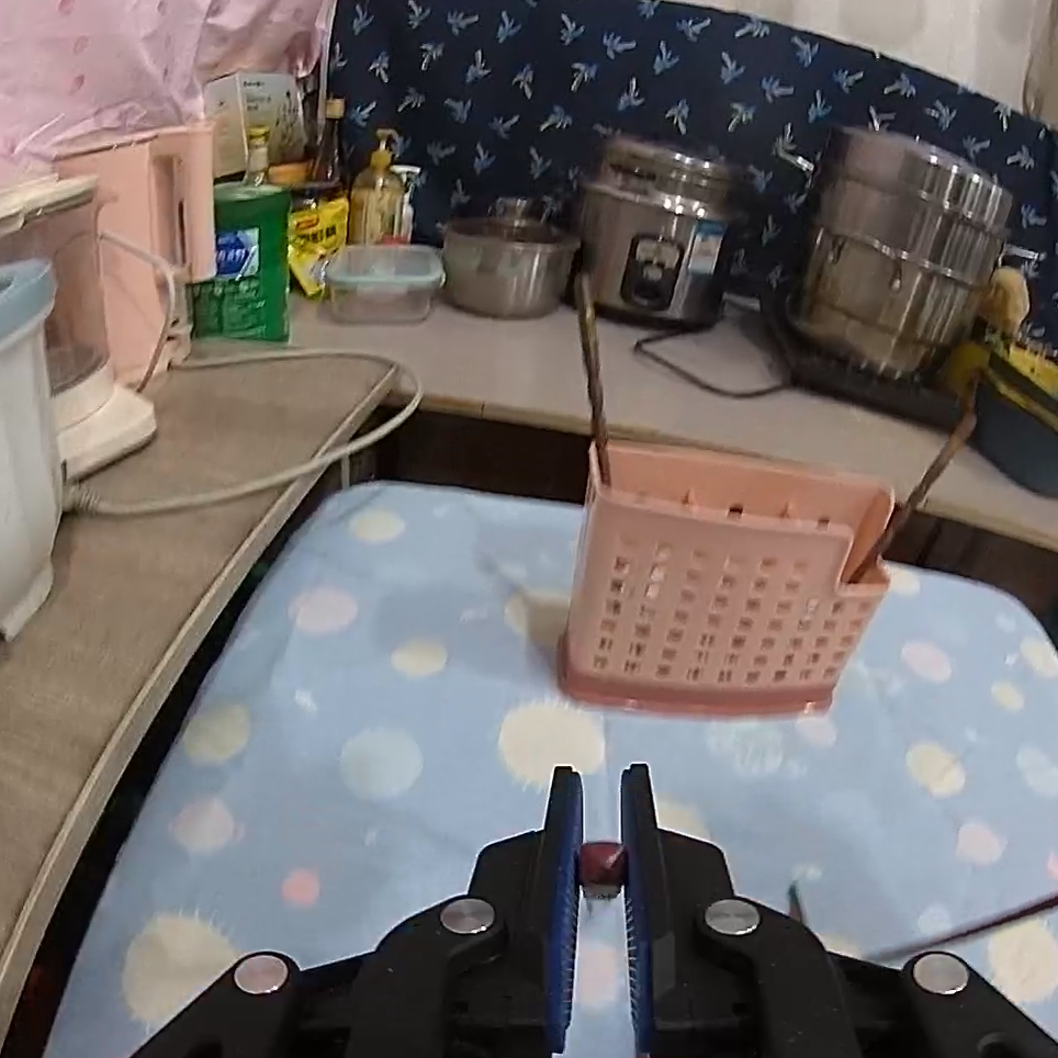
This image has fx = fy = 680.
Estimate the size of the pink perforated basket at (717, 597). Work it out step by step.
True size: about 16.0 cm
Opposite edges: (710, 714), (747, 458)
Size in pixels = sqrt((747 - 710)^2 + (714 - 458)^2) = 259 px
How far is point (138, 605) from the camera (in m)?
0.32
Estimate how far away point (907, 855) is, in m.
0.36
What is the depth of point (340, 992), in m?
0.07
